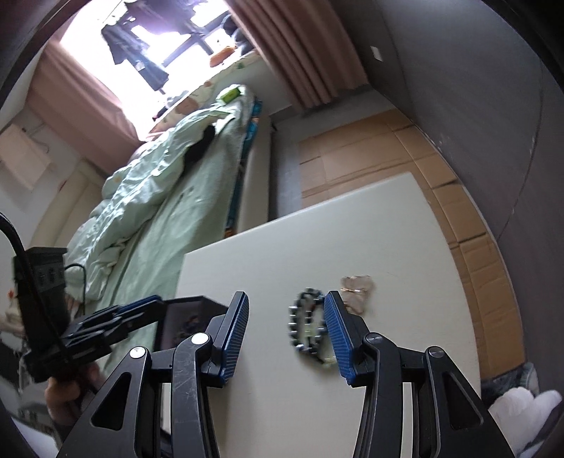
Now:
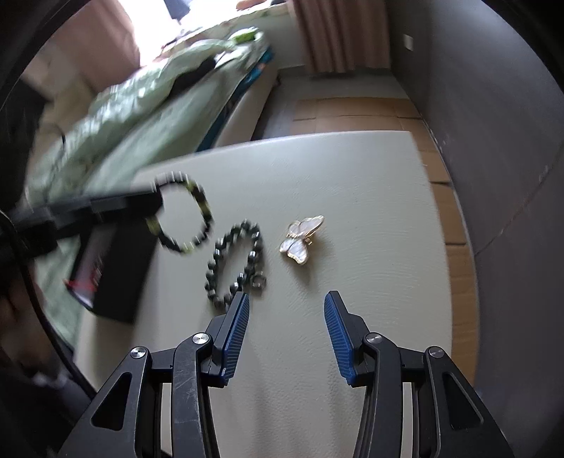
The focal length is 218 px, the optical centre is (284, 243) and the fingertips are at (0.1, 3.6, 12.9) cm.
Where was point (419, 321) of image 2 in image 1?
[446, 329]
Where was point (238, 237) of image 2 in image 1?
[306, 300]
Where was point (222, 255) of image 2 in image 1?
[298, 317]
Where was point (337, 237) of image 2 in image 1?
[379, 284]
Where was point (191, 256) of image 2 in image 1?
[270, 323]
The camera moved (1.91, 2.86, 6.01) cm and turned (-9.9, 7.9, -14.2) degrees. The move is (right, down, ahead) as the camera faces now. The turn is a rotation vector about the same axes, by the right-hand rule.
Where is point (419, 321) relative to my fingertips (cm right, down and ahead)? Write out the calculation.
Match in image 1: (446, 329)
Lens distortion: too large to triangulate
Depth by eye ≈ 11.7 cm
Right of the camera ≈ 9.0 cm
Down from the camera ≈ 5.2 cm
Offset = (right, down, depth) − fingertips = (9.0, 5.2, 11.7) − (0.1, 3.6, 12.9) = (8.9, 1.6, -1.2) cm
Is that point where the fingertips would close? no
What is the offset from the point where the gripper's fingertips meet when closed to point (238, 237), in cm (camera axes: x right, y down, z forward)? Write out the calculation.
Match in image 1: (306, 300)
Lens distortion: small
Corrected for the turn = (306, 300) rotated by (9.9, -7.9, 14.2) degrees = (266, 261)
Shift in x = 266 − 238 = 28 px
Pixels from centre = 266 − 284 = -18 px
Depth = (focal length × move right − pixels from centre × move ahead) / shift = (218 × 1.91 − (-18) × 6.01) / 28 = (416.38 − (-108.18)) / 28 = 524.56 / 28 = 18.7 cm
Right of the camera = (x − centre x) × depth / focal length = (238 − 284) × 18.7 / 218 = -3.9 cm
Down from the camera = (y − centre y) × depth / focal length = (237 − 243) × 18.7 / 218 = -0.5 cm
Offset = (right, down, depth) − fingertips = (-3.9, -0.5, 18.7) − (0.1, 3.6, 12.9) = (-4.0, -4.1, 5.8) cm
Is that point where the fingertips would close? no
